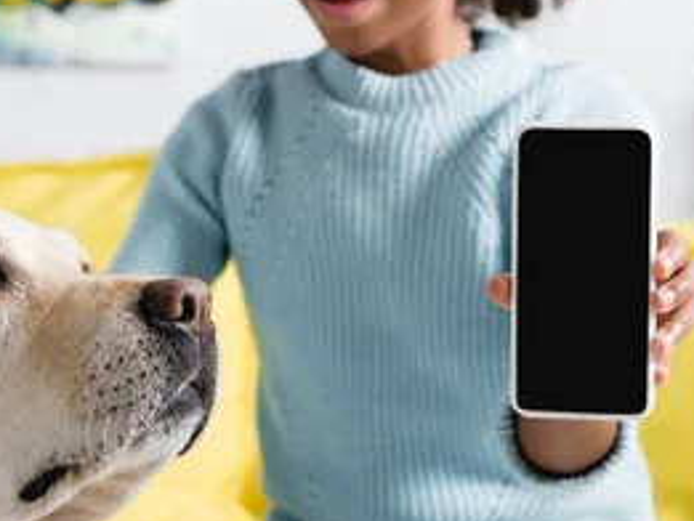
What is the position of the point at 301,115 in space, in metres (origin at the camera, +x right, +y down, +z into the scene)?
(-0.04, -0.12, 1.49)

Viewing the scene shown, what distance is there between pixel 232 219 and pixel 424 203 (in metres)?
0.16

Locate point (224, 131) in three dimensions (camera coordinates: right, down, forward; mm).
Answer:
(-100, -105, 1519)

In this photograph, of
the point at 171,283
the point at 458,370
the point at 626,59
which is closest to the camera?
the point at 171,283

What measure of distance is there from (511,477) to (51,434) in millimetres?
498

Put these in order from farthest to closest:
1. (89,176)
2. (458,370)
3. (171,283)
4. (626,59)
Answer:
(626,59)
(89,176)
(458,370)
(171,283)

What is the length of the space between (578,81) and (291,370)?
32 centimetres

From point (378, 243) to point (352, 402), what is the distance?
0.12m

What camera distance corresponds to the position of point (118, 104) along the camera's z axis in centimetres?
249

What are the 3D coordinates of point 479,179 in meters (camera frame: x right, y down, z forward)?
(0.10, -0.06, 1.42)

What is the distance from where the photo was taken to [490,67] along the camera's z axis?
57.9 inches

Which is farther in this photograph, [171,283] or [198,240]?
[198,240]

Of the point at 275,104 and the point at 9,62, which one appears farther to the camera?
the point at 9,62

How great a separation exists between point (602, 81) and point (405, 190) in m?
0.18

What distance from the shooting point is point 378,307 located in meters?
1.42

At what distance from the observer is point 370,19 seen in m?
1.43

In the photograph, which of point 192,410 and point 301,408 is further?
point 301,408

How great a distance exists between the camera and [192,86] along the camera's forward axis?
8.12 feet

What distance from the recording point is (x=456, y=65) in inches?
57.9

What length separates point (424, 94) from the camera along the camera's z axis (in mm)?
1460

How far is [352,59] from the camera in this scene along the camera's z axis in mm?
1510

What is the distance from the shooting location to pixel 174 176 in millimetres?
1511

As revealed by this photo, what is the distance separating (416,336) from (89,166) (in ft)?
2.22
